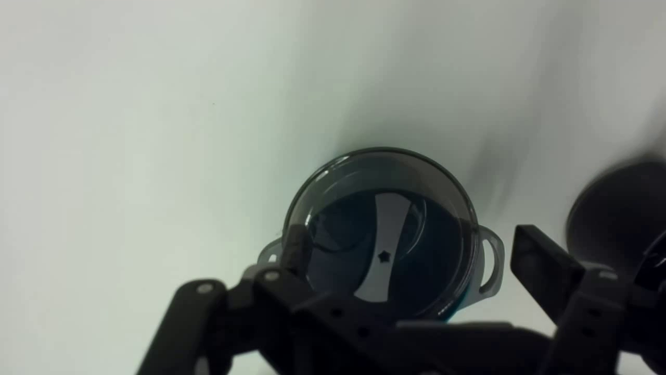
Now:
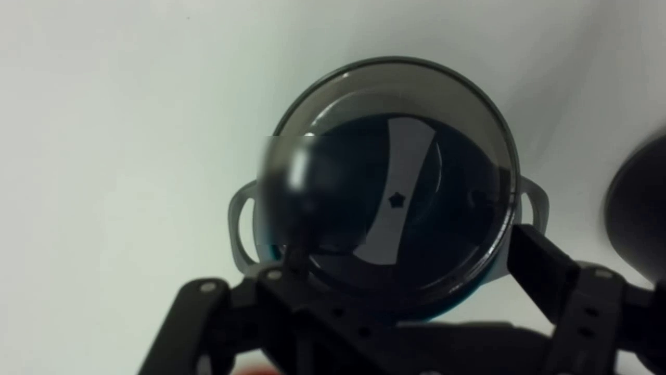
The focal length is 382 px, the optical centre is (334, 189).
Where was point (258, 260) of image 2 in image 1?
hidden
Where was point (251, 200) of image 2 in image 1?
[273, 256]
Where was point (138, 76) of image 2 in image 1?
[173, 150]
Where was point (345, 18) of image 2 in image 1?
[339, 97]
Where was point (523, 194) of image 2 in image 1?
[484, 240]
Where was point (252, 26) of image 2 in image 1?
[264, 108]
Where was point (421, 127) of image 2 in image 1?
[400, 199]
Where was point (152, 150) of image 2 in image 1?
[186, 207]
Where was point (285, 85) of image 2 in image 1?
[293, 151]
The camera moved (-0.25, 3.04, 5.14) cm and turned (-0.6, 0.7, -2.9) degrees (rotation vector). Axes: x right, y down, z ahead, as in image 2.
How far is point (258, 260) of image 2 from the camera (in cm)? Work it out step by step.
In image 1: hidden, so can't triangulate
Depth ≈ 19.1 cm
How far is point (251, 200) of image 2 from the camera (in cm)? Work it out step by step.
In image 1: (273, 256)
Lens distortion: small
Without the rotation = (273, 256) rotated by (0.6, -0.7, 2.9) degrees = (265, 249)
Parallax in y = 249 − 200 = 49 px
Pixels from centre = 249 − 189 = 60 px
Depth = (focal length × move down − pixels from centre × move ahead) / parallax = (382 × 3.04 − 60 × 5.14) / 49 = (1161.28 − 308.4) / 49 = 852.88 / 49 = 17.4 cm
